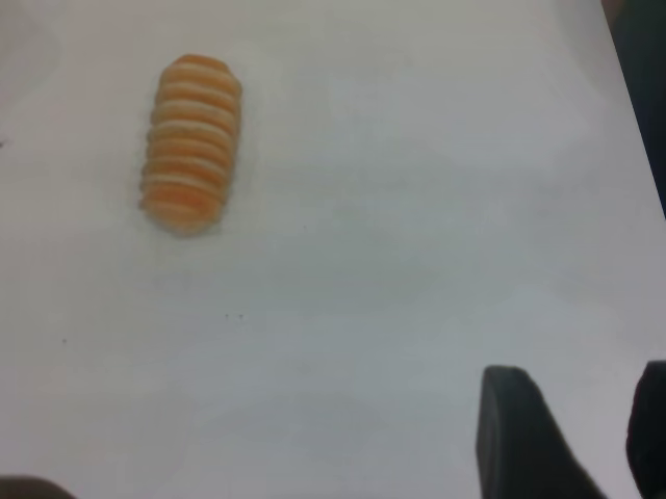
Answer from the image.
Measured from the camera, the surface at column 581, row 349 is 44.2 centimeters away.
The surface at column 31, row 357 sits 41.8 centimeters from the camera.
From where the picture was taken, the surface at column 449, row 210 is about 48.4 centimeters away.
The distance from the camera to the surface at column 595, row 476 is 40.6 centimeters.
